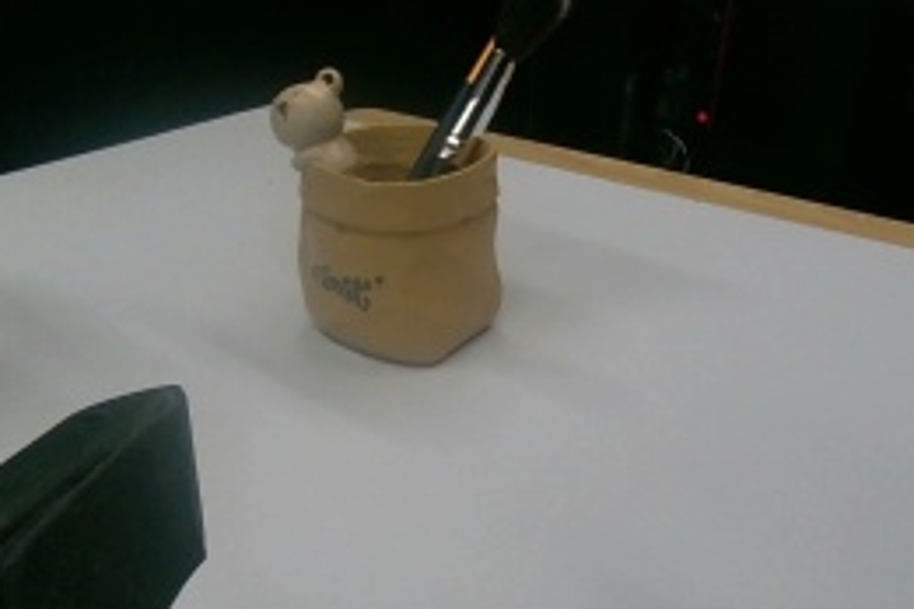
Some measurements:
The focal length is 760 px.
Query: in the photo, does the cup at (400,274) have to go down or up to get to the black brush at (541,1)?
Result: up
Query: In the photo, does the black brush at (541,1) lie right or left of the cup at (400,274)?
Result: right
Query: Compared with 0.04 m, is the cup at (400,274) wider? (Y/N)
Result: Y
